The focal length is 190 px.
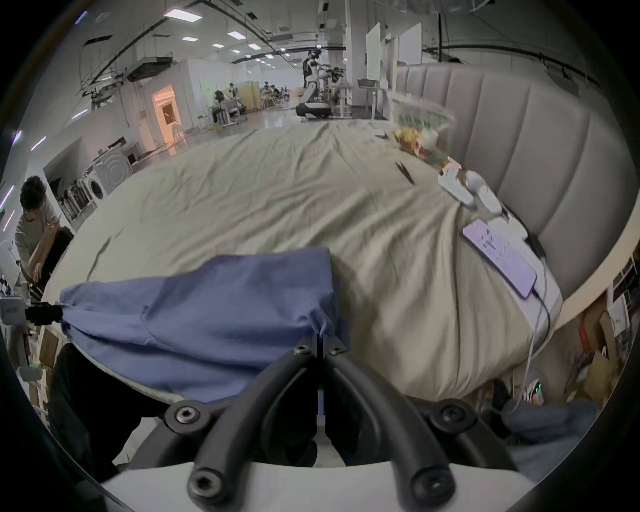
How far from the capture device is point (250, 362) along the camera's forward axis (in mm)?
145

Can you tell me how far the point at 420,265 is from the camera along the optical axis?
0.740 ft

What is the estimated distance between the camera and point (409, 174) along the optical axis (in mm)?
390

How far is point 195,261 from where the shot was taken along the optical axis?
9.82 inches

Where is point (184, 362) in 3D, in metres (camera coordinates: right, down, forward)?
(-0.142, 0.112, 0.144)

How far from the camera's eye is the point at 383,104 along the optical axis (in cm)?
297.7

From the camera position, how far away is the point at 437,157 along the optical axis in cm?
42.0

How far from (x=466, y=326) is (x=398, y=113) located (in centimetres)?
55.0

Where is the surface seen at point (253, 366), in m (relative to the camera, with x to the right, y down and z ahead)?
(-0.060, 0.099, 0.145)

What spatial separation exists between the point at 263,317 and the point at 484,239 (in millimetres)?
350

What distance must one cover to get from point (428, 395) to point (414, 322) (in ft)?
0.265

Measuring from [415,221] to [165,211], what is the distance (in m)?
0.545

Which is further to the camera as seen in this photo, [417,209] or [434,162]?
[434,162]

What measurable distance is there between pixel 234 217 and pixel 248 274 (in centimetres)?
15.5

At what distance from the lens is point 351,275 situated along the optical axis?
223mm

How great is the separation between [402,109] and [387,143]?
0.162 m

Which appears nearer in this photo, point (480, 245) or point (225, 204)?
point (480, 245)

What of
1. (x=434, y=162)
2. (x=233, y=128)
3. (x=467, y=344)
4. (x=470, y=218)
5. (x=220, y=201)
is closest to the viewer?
(x=467, y=344)

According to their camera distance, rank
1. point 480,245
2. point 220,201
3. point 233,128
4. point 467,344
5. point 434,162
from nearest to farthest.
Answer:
point 467,344
point 480,245
point 220,201
point 434,162
point 233,128

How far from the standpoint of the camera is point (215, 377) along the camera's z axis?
13.7 centimetres

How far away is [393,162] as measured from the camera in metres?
0.433

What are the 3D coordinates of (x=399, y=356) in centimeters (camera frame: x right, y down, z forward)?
(7.7, 9.8, 15.9)

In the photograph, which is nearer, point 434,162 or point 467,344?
point 467,344
